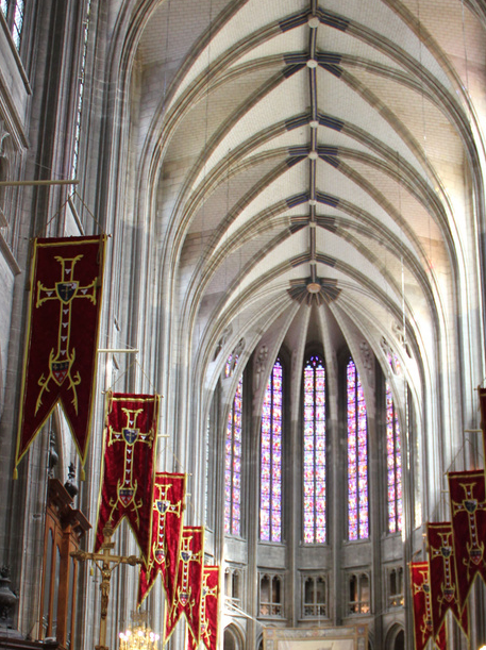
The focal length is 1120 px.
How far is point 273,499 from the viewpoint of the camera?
46.0 metres

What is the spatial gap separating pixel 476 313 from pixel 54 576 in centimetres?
1571

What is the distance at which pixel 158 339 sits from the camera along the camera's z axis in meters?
33.5

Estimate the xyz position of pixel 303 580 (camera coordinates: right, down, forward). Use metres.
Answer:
(2.45, 10.35, 44.81)

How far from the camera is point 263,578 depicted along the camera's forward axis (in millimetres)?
44472

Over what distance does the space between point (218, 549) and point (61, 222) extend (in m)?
25.4

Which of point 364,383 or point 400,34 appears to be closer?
point 400,34

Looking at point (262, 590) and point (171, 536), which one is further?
point (262, 590)

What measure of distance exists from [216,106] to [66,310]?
19.6m

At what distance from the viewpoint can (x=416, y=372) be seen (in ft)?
134

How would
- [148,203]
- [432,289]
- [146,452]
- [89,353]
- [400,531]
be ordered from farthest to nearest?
[400,531] → [432,289] → [148,203] → [146,452] → [89,353]

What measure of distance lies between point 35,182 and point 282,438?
33.0 metres

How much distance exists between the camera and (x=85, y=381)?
45.9 ft

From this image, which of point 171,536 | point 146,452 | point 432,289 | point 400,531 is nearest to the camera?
point 146,452

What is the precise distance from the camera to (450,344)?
35.5m

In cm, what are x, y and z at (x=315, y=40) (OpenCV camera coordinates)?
(207, -805, 3214)

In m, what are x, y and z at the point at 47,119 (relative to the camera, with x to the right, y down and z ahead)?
(-3.14, -3.30, 18.43)

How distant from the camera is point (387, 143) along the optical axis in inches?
1359

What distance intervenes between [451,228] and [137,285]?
10030 millimetres

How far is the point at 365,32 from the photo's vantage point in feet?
101

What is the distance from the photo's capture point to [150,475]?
755 inches

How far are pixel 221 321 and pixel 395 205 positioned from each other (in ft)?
26.2

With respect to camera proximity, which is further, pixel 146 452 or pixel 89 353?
pixel 146 452
